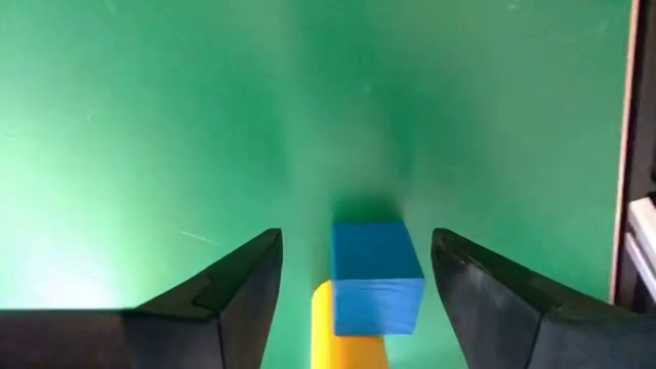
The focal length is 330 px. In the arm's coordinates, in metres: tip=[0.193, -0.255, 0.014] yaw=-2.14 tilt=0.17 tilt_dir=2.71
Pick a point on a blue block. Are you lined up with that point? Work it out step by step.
Blue block: at (376, 277)
Where the gripper would land: (354, 206)
Offset right in the picture ~ 0.005 m
Offset up in the picture ~ -0.008 m
Picture right, in the arm's axes = (cos(yaw), sin(yaw)) = (cos(-2.14), sin(-2.14)) = (-0.539, -0.842)
Picture up, in the arm's axes = (-sin(yaw), cos(yaw)) = (0.842, -0.539)
Move = offset right * picture right + offset up * picture up = 0.005 * (-0.539, -0.842) + (-0.008) * (0.842, -0.539) = (-0.009, 0.000) m
Target = tip + move = (0.193, -0.255) + (-0.009, 0.000) = (0.184, -0.255) m
Distance to move = sqrt((-0.009)**2 + 0.000**2) = 0.009 m
Lined up (within 0.02 m)? 0.009 < 0.02, so yes
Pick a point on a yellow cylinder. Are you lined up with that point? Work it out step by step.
Yellow cylinder: at (354, 354)
Where the gripper would land: (354, 206)
Offset right in the picture ~ -0.002 m
Offset up in the picture ~ -0.037 m
Picture right, in the arm's axes = (cos(yaw), sin(yaw)) = (cos(-2.14), sin(-2.14)) = (-0.539, -0.842)
Picture up, in the arm's axes = (-sin(yaw), cos(yaw)) = (0.842, -0.539)
Move = offset right * picture right + offset up * picture up = -0.002 * (-0.539, -0.842) + (-0.037) * (0.842, -0.539) = (-0.030, 0.022) m
Target = tip + move = (0.193, -0.255) + (-0.030, 0.022) = (0.163, -0.233) m
Distance to move = sqrt((-0.030)**2 + 0.022**2) = 0.037 m
Lined up (within 0.02 m)? 0.037 >= 0.02, so no
